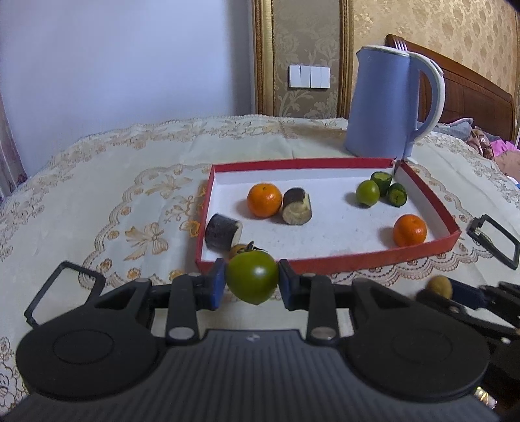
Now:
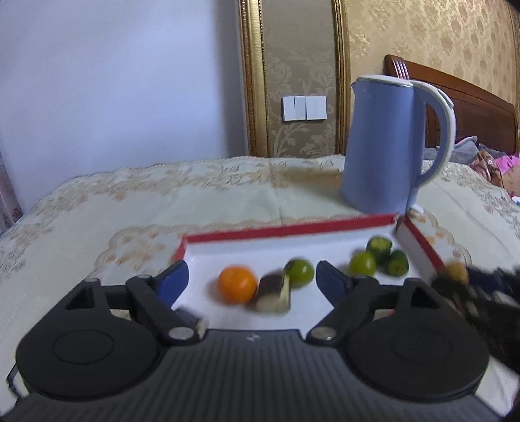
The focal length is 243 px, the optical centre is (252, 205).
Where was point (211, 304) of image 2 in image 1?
[241, 217]
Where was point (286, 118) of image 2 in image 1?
[292, 85]
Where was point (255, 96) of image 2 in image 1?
[264, 63]
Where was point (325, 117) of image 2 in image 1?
[328, 86]
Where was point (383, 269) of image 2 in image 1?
[385, 199]
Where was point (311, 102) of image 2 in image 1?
[316, 71]
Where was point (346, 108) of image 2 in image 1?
[348, 79]
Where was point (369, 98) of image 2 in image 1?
[371, 63]
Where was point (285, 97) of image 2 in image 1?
[292, 66]
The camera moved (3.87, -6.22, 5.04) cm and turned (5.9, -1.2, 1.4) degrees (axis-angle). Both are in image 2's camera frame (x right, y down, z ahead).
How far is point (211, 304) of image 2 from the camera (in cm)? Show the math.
Same point in image 1: (241, 217)
Lens distortion: too large to triangulate
Depth by eye ~ 25.2 cm
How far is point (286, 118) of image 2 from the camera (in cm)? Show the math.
Same point in image 1: (292, 85)
Lens distortion: too large to triangulate
Depth by eye ~ 83.6 cm
